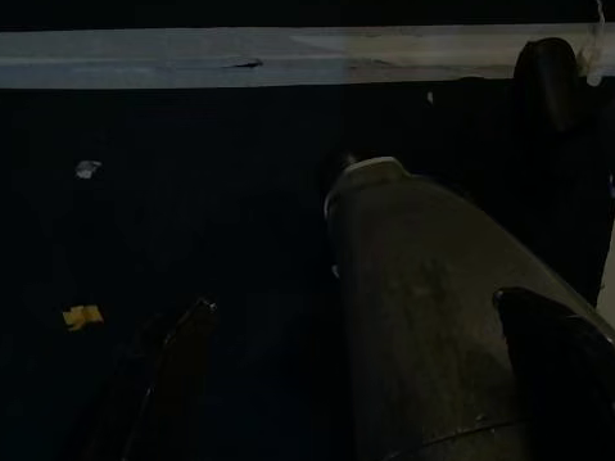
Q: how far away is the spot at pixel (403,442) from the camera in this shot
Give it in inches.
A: Around 4.2 in.
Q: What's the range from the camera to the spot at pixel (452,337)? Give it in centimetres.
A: Somewhere near 11.8 cm.
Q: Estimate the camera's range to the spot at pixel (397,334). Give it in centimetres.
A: About 12.8 cm.
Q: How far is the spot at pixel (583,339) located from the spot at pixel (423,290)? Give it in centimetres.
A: It's about 5.5 cm.
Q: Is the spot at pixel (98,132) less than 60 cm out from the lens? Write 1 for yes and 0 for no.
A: 1
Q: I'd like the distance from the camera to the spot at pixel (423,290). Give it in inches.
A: Roughly 5.3 in.
